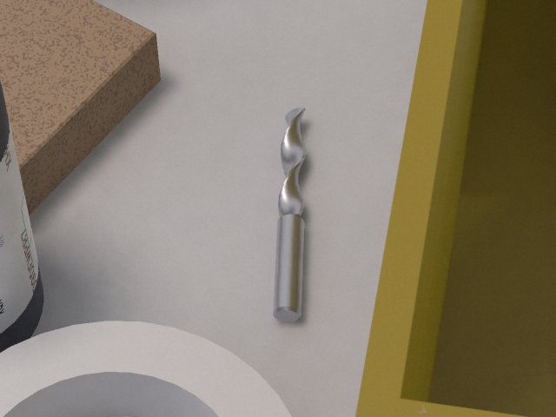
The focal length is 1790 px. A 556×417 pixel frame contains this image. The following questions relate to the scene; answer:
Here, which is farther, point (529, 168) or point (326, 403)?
point (529, 168)

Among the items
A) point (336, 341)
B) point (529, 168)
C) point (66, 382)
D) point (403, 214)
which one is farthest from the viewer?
point (529, 168)

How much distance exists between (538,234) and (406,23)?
0.329ft

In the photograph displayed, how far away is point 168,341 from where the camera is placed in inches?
20.00

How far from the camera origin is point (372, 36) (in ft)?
2.00

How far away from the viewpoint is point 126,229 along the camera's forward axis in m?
0.56

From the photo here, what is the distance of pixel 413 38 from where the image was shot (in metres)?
0.61

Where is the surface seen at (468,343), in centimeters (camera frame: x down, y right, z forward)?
(4.0, 5.7, 53.1)

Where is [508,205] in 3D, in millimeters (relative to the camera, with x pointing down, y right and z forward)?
(-1, 73, 562)

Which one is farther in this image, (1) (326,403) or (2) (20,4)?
(2) (20,4)

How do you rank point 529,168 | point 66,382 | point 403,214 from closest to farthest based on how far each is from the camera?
point 403,214
point 66,382
point 529,168

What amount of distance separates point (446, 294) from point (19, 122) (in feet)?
0.47

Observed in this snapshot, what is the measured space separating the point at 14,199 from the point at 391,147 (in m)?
0.14

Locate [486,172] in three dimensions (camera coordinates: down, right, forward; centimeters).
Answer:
(-1.2, 6.6, 57.1)

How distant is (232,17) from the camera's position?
61.7 cm

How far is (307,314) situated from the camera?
0.54m

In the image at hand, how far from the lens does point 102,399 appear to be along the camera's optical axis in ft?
1.68

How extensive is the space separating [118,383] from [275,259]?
0.228ft

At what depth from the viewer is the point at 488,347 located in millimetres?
530

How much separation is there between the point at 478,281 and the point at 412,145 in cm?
25.2

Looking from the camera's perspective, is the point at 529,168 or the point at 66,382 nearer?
the point at 66,382

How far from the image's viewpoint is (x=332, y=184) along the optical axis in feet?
1.88
